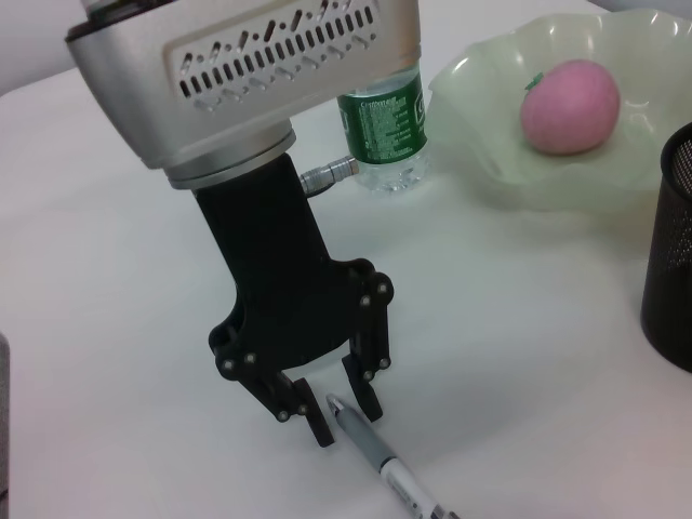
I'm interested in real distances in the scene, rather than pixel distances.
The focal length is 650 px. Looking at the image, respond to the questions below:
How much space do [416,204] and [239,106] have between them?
11.02 inches

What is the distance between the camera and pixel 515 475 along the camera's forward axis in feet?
1.00

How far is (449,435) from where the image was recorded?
0.33 meters

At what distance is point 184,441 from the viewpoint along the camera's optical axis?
0.36m

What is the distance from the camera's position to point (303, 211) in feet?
0.78

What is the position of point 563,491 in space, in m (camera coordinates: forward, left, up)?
(0.296, -0.094, -0.103)

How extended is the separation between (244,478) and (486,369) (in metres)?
0.14

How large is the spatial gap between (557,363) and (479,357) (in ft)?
0.13

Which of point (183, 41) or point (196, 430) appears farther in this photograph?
point (196, 430)

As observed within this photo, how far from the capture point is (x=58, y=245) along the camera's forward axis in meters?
0.52

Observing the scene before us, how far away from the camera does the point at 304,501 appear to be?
1.037 feet

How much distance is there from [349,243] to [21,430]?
0.754ft

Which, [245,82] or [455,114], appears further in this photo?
[455,114]

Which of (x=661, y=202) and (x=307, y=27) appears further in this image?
(x=661, y=202)

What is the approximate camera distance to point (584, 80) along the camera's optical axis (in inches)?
17.19

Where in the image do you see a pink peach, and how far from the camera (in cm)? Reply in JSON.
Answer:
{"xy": [570, 106], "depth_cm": 43.5}

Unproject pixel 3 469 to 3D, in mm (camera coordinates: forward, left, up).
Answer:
(368, 195, -116)

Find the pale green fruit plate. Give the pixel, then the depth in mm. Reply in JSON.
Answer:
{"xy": [487, 141], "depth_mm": 492}

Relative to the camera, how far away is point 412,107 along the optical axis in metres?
0.44
